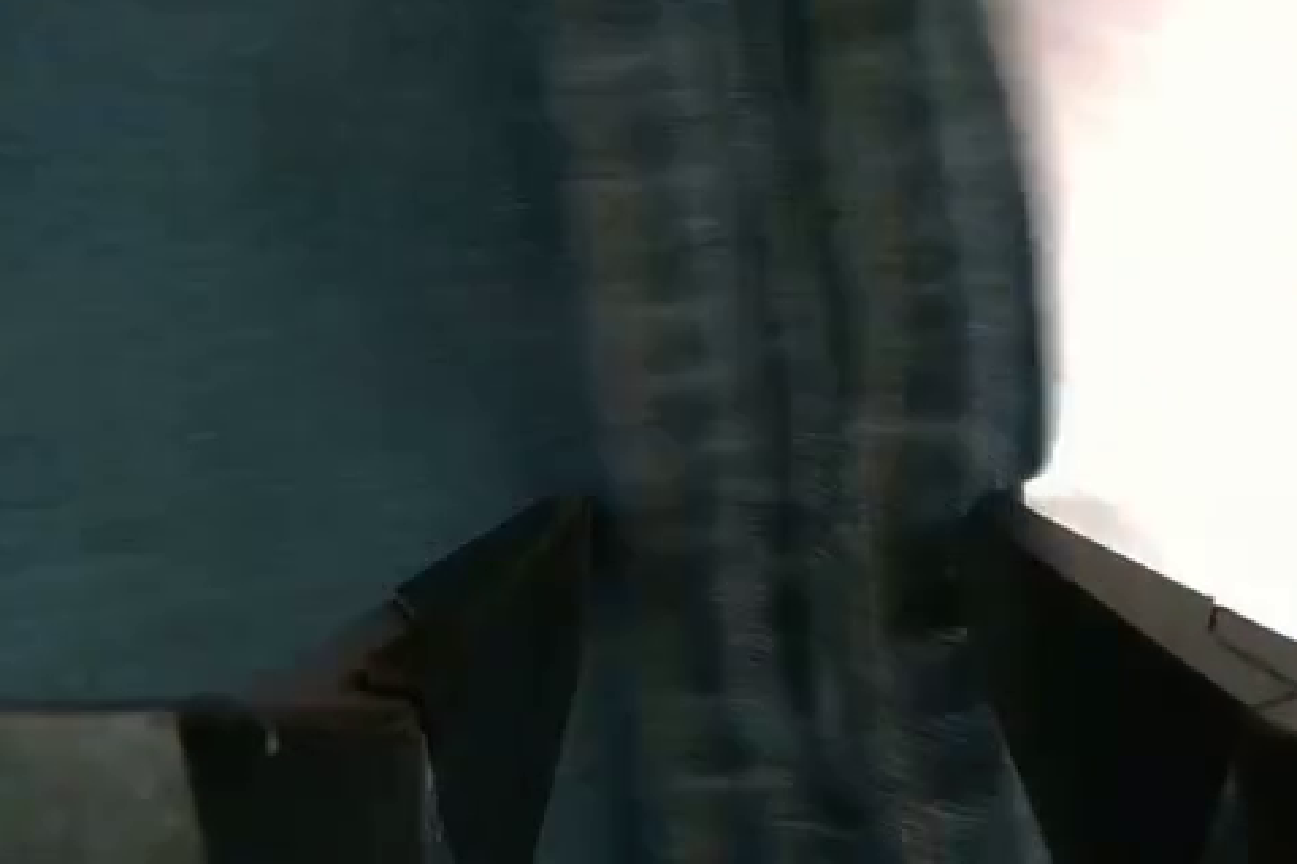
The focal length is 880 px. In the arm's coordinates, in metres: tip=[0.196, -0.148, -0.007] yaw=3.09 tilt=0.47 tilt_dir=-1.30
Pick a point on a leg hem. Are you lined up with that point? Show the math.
Leg hem: at (767, 296)
Spot straight below the gripper: (772, 529)
Error right in the image ≈ 0.000 m
Error up in the image ≈ 0.029 m
Image right, in the arm's axes = (cos(yaw), sin(yaw)) = (cos(3.09), sin(3.09)) = (-0.999, 0.052)
Image up, in the arm's axes = (-sin(yaw), cos(yaw)) = (-0.052, -0.999)
Move = error right × image right + error up × image up = 0.000 × (-0.999, 0.052) + 0.029 × (-0.052, -0.999) = (-0.002, -0.029) m
Goal = tip + move = (0.196, -0.148) + (-0.002, -0.029) = (0.194, -0.177) m
Distance to move = √((-0.002)² + (-0.029)²) = 0.029 m
Lined up (within 0.02 m)? 0.029 ≥ 0.02, so no
